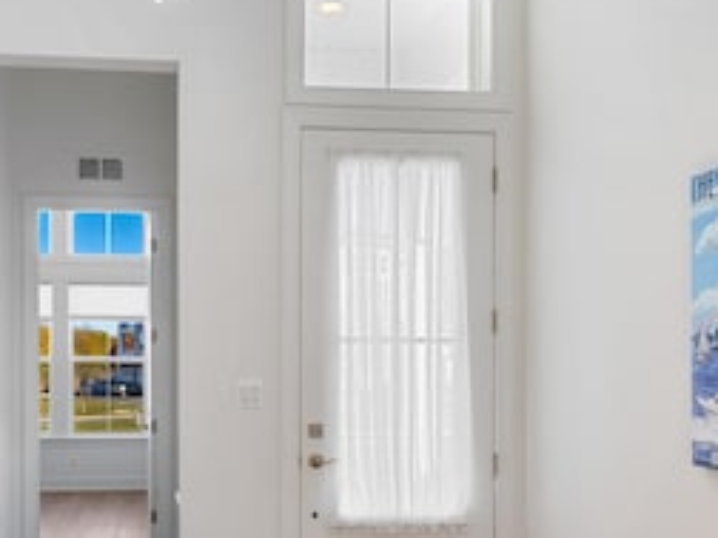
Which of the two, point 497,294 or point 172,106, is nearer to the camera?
point 497,294

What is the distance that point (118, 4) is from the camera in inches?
156

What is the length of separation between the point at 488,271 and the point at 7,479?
3012 mm

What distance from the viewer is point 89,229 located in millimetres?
9020

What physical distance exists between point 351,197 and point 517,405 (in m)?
1.20

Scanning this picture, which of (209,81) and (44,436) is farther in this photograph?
(44,436)

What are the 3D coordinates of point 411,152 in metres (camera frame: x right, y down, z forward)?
(0.22, -0.51, 4.20)

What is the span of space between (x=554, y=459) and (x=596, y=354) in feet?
1.90

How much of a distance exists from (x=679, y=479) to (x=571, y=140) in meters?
1.48

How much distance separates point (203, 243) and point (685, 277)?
1947 mm

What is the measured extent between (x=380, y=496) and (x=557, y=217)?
1.43 m

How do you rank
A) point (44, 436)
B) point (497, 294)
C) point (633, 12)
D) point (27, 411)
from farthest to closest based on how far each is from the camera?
1. point (44, 436)
2. point (27, 411)
3. point (497, 294)
4. point (633, 12)

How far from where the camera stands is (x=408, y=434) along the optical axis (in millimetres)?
4104

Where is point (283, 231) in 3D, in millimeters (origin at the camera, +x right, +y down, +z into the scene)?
(-343, -156, 4053)

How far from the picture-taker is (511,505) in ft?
13.8

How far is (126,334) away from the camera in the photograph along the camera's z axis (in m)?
9.10

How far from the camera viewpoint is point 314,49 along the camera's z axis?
13.9 feet

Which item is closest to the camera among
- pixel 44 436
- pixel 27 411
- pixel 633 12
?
pixel 633 12

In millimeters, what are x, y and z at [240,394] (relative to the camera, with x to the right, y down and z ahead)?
(-527, 557, 3979)

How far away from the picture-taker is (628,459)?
340 cm

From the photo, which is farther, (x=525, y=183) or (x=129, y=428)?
(x=129, y=428)

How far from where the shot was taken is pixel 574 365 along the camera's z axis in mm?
3838

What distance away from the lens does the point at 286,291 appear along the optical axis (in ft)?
13.3
